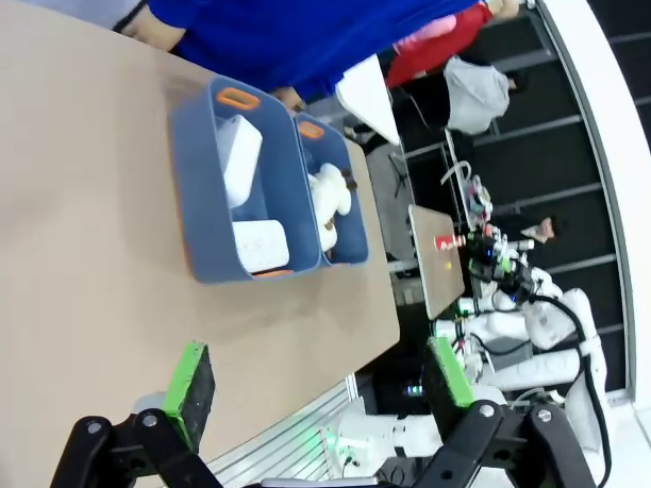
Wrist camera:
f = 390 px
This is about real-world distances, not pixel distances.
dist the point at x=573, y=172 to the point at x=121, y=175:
476 centimeters.
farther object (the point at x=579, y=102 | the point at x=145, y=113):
The point at x=579, y=102.
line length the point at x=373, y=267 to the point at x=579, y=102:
430 centimeters.
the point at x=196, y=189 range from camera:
47 centimeters.
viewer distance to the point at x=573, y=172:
387 centimeters.
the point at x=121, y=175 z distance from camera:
42 centimeters.
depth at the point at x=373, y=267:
104 centimeters.
